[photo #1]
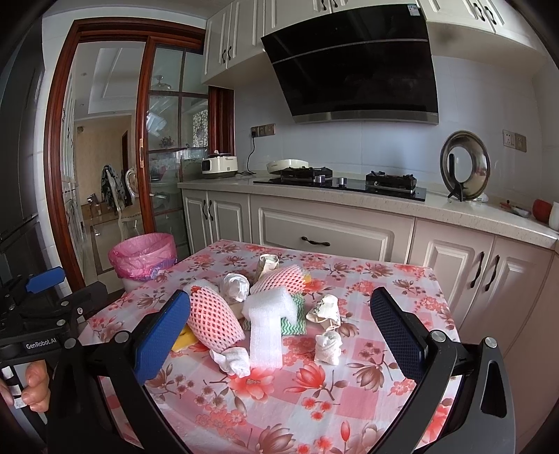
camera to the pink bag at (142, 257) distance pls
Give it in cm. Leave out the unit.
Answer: 53.6
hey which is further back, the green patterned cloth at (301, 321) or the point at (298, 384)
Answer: green patterned cloth at (301, 321)
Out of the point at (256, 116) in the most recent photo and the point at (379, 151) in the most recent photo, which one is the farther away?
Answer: point at (256, 116) in the most recent photo
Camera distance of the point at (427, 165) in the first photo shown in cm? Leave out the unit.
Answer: 93.6
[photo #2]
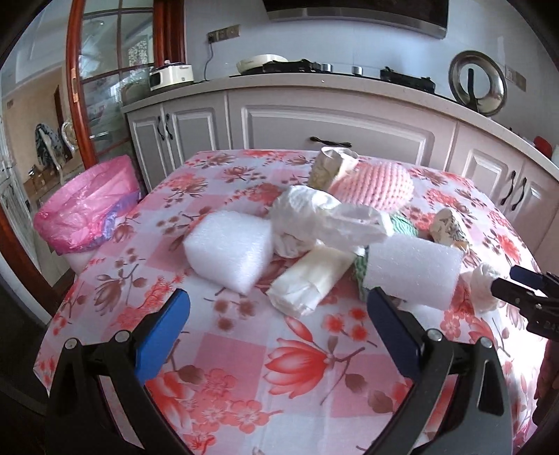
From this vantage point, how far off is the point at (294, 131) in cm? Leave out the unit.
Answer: 63.1
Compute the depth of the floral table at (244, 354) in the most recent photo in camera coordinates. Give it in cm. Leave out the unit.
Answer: 15.5
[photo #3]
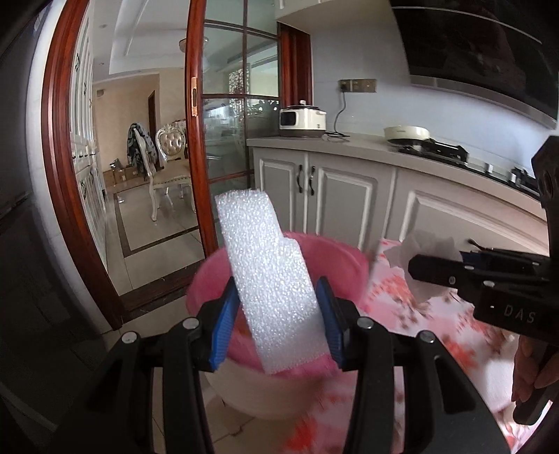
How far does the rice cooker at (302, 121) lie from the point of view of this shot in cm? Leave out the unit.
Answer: 105.7
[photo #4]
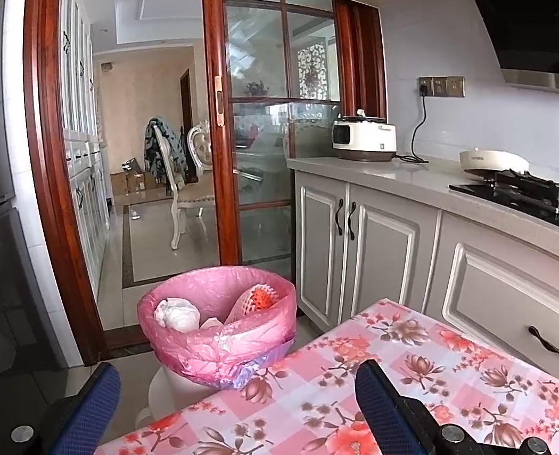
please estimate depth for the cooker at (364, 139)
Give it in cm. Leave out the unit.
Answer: 128.4
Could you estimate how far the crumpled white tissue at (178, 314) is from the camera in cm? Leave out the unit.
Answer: 47.5
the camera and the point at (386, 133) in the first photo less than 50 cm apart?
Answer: nope
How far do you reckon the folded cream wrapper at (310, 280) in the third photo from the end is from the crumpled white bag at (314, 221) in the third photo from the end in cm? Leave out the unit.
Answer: 5.1
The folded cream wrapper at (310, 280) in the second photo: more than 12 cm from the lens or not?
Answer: yep
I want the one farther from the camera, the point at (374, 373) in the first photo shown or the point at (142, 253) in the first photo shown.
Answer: point at (142, 253) in the first photo shown
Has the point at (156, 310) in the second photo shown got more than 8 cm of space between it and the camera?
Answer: yep
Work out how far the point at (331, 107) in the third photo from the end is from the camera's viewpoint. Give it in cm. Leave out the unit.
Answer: 53.3
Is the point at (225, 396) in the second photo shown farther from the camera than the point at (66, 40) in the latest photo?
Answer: nope
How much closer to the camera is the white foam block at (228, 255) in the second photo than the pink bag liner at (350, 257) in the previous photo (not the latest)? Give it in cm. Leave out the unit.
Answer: 13.5
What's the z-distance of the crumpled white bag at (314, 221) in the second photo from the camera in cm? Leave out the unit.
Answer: 18.2
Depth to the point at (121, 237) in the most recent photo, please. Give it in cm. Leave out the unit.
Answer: 302.6
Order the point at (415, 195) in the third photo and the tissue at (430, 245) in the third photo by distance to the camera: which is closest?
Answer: tissue at (430, 245) in the third photo
